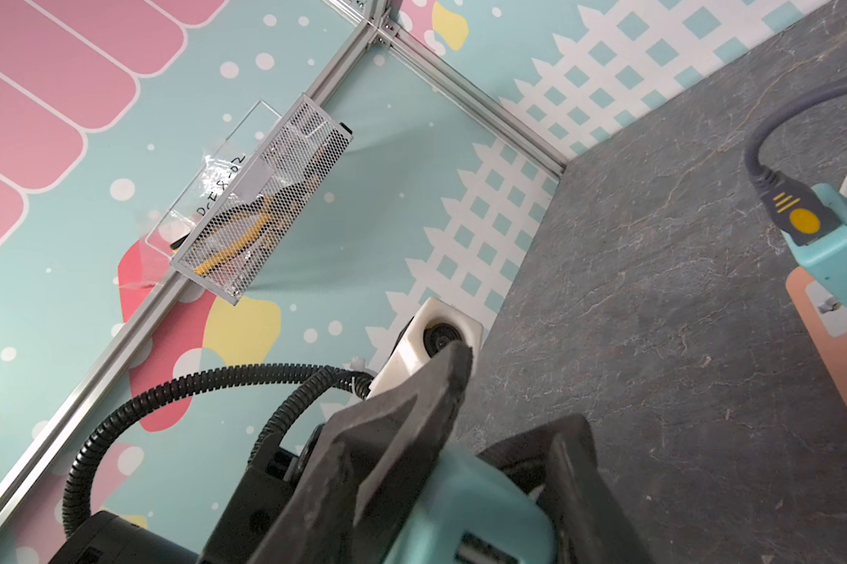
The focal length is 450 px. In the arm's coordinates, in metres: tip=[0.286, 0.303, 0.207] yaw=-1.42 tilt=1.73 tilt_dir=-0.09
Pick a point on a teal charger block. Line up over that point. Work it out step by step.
Teal charger block: pixel (463, 552)
Going straight down, the gripper lands at: (444, 480)
Error right in the image ≈ 0.001 m
Error up in the image ≈ -0.014 m
Image right, in the arm's axes = (cos(yaw), sin(yaw)) = (cos(-1.42), sin(-1.42)) = (0.150, -0.989)
Image up, in the arm's axes = (-sin(yaw), cos(yaw)) = (0.989, 0.150)
Move = error right × image right + error up × image up = 0.001 × (0.150, -0.989) + (-0.014) × (0.989, 0.150) = (-0.014, -0.003) m
Goal = tip + move = (0.286, 0.303) + (-0.014, -0.003) = (0.272, 0.300) m
Distance to move = √((-0.014)² + (-0.003)²) = 0.014 m
Lined up to begin with (within 0.02 m)? 0.014 < 0.02, so yes
